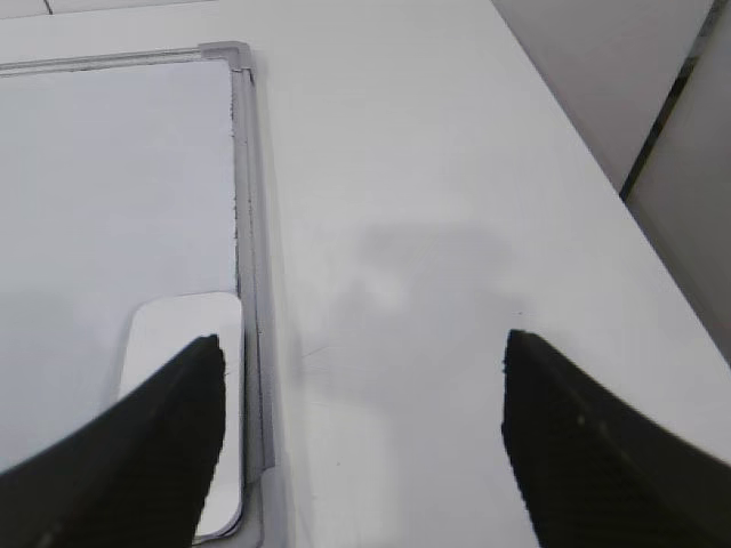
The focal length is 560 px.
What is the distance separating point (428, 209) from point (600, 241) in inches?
4.86

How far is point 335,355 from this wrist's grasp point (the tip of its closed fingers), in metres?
0.228

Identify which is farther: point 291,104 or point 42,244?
point 291,104

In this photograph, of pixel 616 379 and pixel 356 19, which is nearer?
pixel 616 379

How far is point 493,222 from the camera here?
412mm

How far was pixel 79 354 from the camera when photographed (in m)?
0.336

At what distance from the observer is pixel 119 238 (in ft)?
1.281

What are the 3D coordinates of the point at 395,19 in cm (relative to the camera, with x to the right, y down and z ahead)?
(2.8, -24.0, 57.8)

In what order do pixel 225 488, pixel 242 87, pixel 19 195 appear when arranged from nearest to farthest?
pixel 225 488 < pixel 19 195 < pixel 242 87

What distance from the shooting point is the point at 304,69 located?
0.526m

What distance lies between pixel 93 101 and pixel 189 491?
46.7 centimetres

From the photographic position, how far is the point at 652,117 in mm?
886

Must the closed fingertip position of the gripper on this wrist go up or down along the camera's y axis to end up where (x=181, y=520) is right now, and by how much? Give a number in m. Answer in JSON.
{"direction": "down", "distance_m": 0.020}

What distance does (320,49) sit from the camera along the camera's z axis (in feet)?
1.786

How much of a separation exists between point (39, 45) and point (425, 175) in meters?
0.401

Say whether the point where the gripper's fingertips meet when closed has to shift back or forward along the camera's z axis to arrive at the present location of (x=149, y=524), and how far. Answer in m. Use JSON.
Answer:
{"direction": "back", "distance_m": 0.040}

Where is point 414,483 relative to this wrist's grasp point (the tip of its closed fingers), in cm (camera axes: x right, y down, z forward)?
(2.6, 9.7, 17.9)

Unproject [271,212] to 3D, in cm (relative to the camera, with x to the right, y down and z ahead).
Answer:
(-7.2, -3.0, 41.5)

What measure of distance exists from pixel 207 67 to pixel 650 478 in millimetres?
517

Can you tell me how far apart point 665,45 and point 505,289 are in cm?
60.2

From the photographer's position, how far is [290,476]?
0.301 m

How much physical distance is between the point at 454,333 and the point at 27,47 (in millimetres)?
493

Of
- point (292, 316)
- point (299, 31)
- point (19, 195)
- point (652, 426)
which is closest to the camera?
point (652, 426)

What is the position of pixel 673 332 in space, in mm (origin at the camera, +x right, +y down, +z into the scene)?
(192, 50, 356)

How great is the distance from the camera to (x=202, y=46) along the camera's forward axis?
0.530 meters

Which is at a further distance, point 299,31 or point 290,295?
point 299,31

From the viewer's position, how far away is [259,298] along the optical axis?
352 mm
